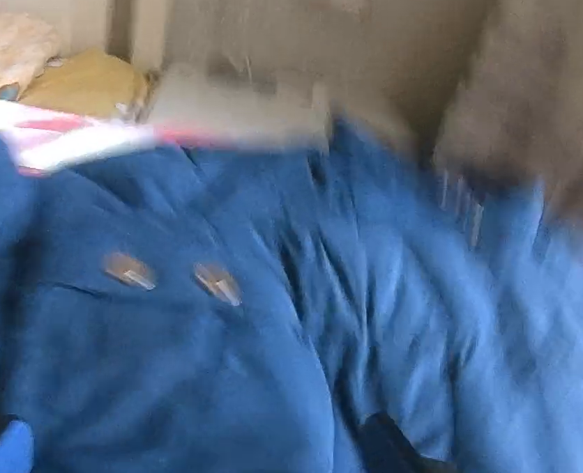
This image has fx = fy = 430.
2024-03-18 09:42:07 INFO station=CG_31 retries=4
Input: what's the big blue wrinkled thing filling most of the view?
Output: blue fabric, maybe a garment
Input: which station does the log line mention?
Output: CG_31
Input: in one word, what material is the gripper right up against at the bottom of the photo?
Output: fabric
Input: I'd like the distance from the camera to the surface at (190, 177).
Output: Somewhere near 25.0 centimeters.
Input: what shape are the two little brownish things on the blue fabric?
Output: small blurry ovals
